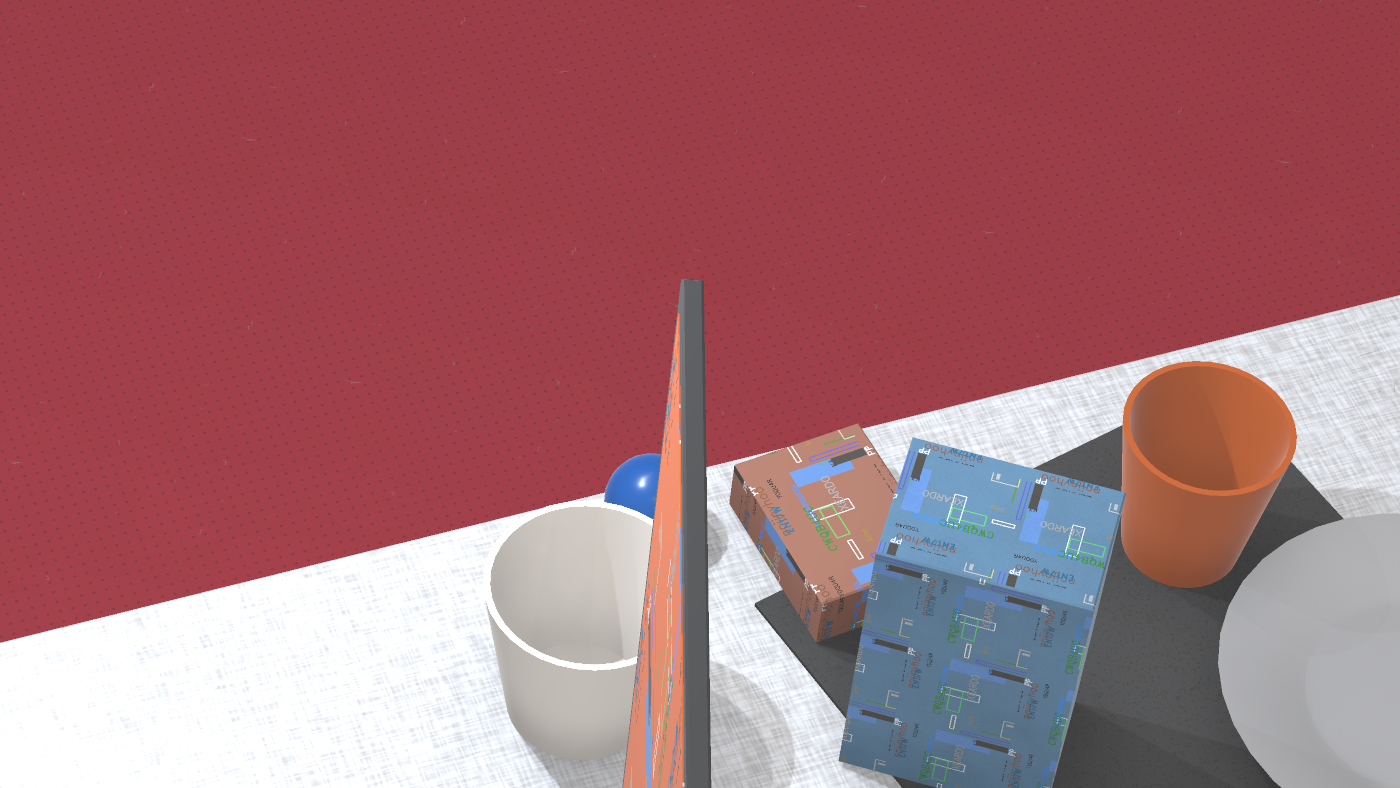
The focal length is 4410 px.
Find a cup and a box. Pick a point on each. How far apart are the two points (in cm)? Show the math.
Cup: pixel (1199, 468), depth ≈ 200.6 cm
Box: pixel (978, 621), depth ≈ 181.3 cm
Difference in the image plane ≈ 12.7 cm
Depth difference = 200.6 - 181.3 = 19.3 cm
Distance = √(difference in the image plane² + depth difference²) = √(12.7² + 19.3²) = 23.1 cm
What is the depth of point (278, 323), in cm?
307.9
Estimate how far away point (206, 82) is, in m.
3.223
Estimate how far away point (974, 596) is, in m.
1.802
